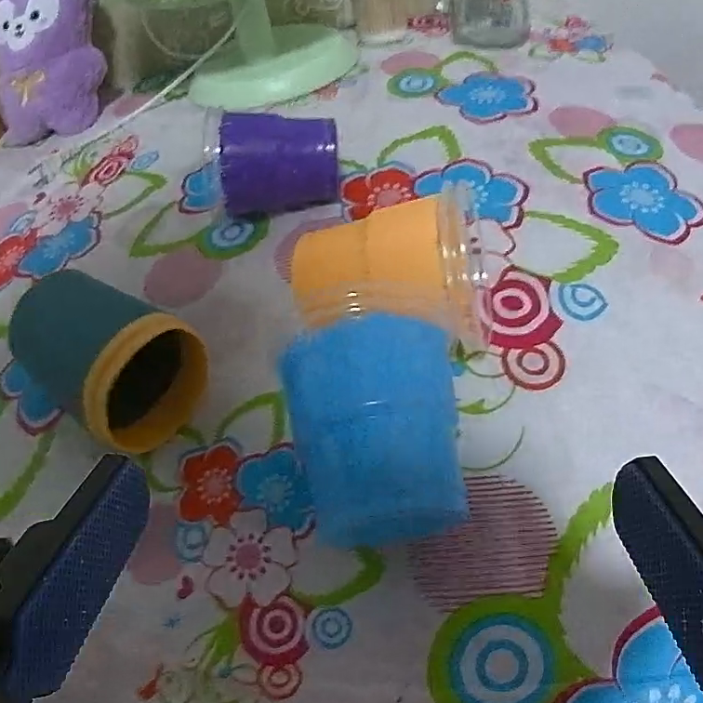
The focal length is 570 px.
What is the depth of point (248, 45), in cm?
50.8
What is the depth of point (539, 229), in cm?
32.5
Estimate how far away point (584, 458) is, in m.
0.222
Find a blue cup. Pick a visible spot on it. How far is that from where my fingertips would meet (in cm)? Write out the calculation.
Where the fingertips would meet: at (384, 458), depth ≈ 12.9 cm
Blue cup: at (371, 395), depth ≈ 18.4 cm
Ahead = object depth - fingertip depth = 18.4 - 12.9 = 5.5 cm
Right of the fingertips ≈ -0.4 cm
Down from the fingertips ≈ -0.6 cm
Distance = √(ahead² + right² + down²) = √(5.5² + (-0.4)² + (-0.6)²) = 5.5 cm
